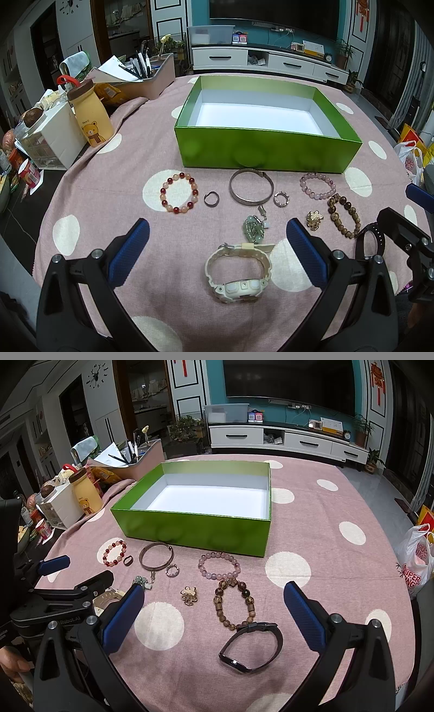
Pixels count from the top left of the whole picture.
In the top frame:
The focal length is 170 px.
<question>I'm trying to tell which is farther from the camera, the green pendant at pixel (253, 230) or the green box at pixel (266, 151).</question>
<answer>Probably the green box.</answer>
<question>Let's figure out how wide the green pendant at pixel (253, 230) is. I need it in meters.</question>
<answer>My estimate is 0.022 m.</answer>
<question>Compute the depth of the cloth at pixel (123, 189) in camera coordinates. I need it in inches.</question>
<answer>Its depth is about 8.8 in.</answer>
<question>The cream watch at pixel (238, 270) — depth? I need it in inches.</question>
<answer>Somewhere near 6.1 in.</answer>
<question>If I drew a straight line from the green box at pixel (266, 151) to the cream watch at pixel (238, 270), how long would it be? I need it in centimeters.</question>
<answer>About 15.1 cm apart.</answer>
